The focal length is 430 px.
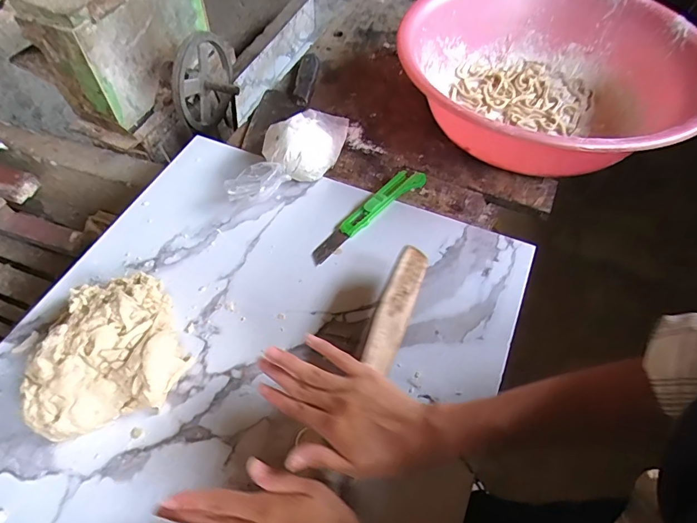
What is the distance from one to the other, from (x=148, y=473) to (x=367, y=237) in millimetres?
331

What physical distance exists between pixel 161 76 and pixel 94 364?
0.729 m

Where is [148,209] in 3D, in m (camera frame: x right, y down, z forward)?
(-0.260, -0.068, 0.561)

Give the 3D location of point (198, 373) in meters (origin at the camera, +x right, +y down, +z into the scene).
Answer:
(-0.154, 0.114, 0.443)

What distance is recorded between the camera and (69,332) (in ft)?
1.323

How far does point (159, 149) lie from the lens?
946 millimetres

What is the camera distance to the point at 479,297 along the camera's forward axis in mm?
488

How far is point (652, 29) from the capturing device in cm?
64.3

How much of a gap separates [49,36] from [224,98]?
0.338m

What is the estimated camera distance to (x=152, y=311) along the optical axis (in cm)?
43.7

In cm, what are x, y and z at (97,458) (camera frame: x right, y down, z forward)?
(-23.2, 18.2, 39.9)

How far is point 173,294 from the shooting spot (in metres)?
0.489

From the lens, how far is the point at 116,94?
844 millimetres

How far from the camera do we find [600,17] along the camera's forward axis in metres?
0.692

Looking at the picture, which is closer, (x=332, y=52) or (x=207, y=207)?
(x=207, y=207)

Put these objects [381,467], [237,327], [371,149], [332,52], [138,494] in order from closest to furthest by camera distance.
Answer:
[381,467]
[138,494]
[237,327]
[371,149]
[332,52]

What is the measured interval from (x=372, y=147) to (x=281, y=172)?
0.527 feet

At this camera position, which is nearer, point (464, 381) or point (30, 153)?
point (464, 381)

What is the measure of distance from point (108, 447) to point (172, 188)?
323mm

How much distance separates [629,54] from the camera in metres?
0.663

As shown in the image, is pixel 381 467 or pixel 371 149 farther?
pixel 371 149

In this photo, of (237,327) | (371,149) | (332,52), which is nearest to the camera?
(237,327)

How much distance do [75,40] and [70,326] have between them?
58.2 centimetres
